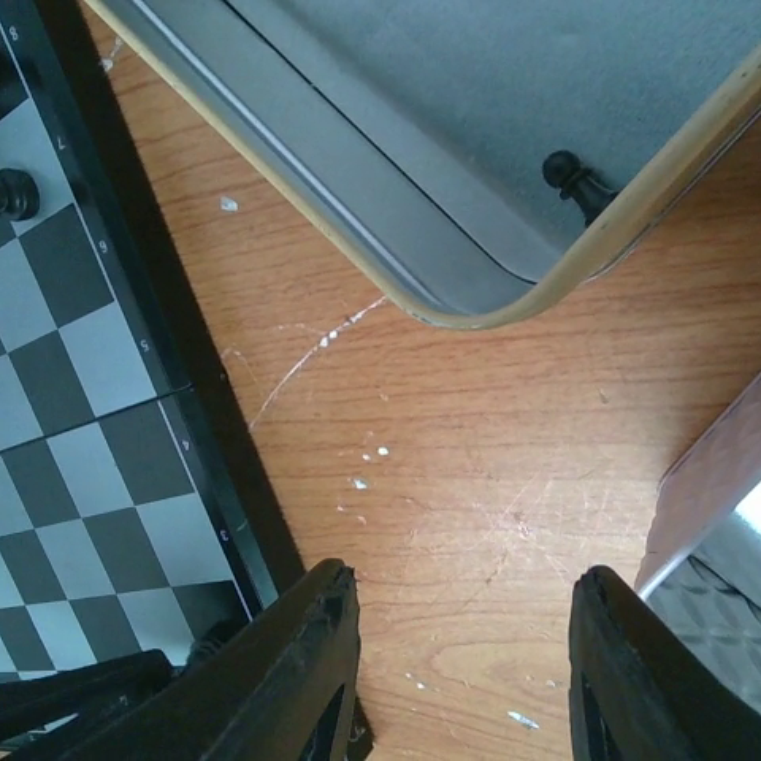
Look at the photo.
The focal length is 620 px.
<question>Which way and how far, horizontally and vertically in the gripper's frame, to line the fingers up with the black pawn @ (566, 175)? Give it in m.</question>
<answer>You'd move 0.019 m right and 0.051 m up.</answer>
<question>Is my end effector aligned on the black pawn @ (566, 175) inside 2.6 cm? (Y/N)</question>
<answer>N</answer>
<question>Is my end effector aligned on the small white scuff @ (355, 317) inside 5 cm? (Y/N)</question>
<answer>Y</answer>
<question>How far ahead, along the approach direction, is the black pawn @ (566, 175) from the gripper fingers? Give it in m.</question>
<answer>Around 0.064 m forward.</answer>
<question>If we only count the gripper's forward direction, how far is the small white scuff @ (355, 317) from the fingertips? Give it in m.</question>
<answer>0.093 m or so.</answer>
